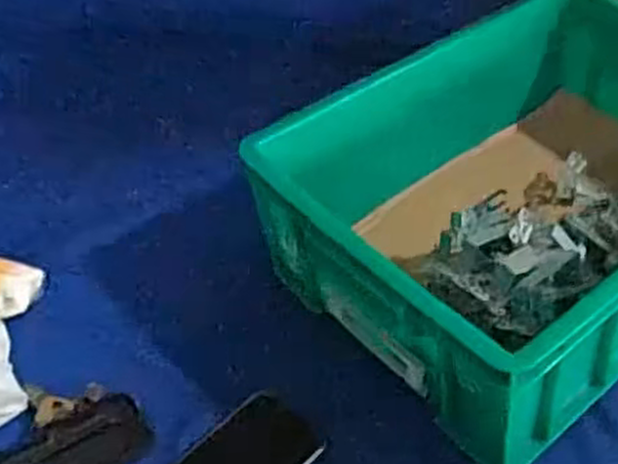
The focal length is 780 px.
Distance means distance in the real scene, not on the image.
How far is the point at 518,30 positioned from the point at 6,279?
0.518 m

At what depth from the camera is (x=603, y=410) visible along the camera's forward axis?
578mm

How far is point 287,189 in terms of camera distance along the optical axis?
1.938 ft

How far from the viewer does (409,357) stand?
57.2 cm

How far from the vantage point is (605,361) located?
1.855 feet

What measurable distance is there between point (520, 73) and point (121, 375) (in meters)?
0.479

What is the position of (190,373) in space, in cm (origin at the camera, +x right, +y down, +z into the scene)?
(-8.8, 11.4, 65.1)

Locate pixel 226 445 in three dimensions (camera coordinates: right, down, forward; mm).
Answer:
(-56, 158, 593)

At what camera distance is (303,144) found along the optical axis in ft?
2.172

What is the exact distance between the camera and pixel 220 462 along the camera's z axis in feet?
1.926

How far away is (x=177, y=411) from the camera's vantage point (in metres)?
0.616

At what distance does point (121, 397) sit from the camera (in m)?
0.623

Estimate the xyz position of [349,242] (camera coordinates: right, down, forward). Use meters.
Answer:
(0.030, 0.008, 0.546)

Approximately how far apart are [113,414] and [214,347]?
9.7cm

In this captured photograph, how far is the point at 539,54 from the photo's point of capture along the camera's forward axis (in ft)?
2.604
